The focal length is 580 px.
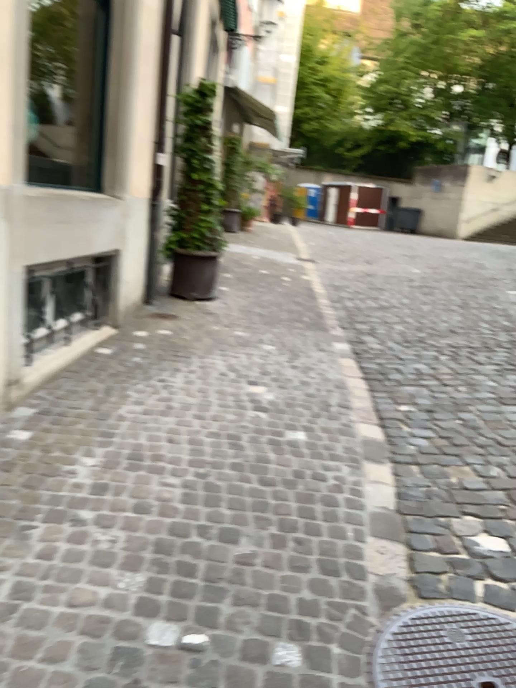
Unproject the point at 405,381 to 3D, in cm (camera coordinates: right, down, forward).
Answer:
(109, 29, 427)

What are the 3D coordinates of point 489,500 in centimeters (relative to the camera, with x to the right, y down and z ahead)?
(109, 75, 274)

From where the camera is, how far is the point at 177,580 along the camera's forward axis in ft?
6.66

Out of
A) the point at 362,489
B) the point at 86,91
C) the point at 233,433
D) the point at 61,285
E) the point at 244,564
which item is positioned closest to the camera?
the point at 244,564

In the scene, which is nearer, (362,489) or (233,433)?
(362,489)

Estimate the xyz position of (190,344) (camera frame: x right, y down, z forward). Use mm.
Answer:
(-547, 16, 4625)

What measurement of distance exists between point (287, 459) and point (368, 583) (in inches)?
35.7

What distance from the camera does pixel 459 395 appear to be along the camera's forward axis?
4031 mm

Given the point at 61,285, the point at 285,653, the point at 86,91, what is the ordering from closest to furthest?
the point at 285,653, the point at 61,285, the point at 86,91

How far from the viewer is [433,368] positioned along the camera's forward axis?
15.1 feet

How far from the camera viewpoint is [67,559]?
81.4 inches

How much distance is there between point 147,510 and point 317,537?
709 millimetres

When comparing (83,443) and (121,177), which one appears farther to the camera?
(121,177)

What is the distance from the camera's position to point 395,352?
4973 millimetres

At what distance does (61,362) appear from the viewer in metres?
3.82

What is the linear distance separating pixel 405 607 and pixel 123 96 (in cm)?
385

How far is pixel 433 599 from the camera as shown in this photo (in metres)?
2.11

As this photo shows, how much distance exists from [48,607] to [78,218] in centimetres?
247

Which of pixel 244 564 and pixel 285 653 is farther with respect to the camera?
pixel 244 564

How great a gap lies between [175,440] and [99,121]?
2.76 meters

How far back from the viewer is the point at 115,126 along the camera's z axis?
170 inches

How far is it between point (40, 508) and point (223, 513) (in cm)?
74

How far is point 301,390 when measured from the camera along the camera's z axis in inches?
155
